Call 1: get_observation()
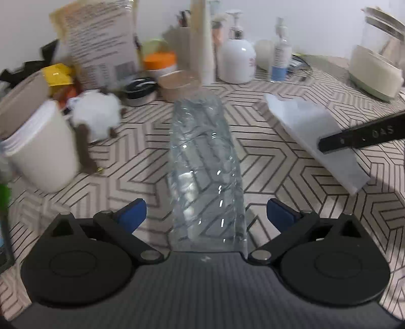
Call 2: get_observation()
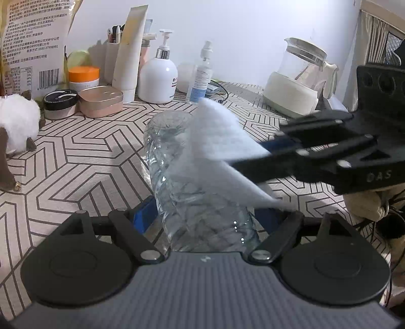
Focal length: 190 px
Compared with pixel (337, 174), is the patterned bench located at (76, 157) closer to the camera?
no

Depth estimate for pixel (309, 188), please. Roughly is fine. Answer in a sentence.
Pixel (309, 188) lies at roughly 25 cm from the camera.

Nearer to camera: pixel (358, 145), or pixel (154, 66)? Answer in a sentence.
Looking at pixel (358, 145) and pixel (154, 66), what sits nearer the lens is pixel (358, 145).

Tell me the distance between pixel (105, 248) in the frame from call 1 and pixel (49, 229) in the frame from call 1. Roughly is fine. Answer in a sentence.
The distance of pixel (105, 248) in the frame from call 1 from pixel (49, 229) in the frame from call 1 is about 4 cm.

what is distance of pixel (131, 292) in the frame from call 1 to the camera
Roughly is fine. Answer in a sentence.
From where the picture was taken, pixel (131, 292) in the frame from call 1 is about 4 cm away.

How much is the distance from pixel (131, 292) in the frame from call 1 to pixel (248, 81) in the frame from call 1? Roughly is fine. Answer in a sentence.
The distance from pixel (131, 292) in the frame from call 1 to pixel (248, 81) in the frame from call 1 is 34 cm.

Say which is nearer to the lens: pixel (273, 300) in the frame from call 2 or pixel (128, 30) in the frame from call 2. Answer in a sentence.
Weighing pixel (273, 300) in the frame from call 2 against pixel (128, 30) in the frame from call 2 for camera distance, the nearer is pixel (273, 300) in the frame from call 2.

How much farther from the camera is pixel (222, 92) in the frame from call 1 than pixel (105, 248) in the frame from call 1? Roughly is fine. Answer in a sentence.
The camera's distance to pixel (222, 92) in the frame from call 1 is greater than its distance to pixel (105, 248) in the frame from call 1 by 24 cm.

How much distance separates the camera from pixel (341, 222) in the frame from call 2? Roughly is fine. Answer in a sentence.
Pixel (341, 222) in the frame from call 2 is at a depth of 7 cm.

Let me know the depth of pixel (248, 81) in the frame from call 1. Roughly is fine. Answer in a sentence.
The range from the camera to pixel (248, 81) in the frame from call 1 is 32 cm.

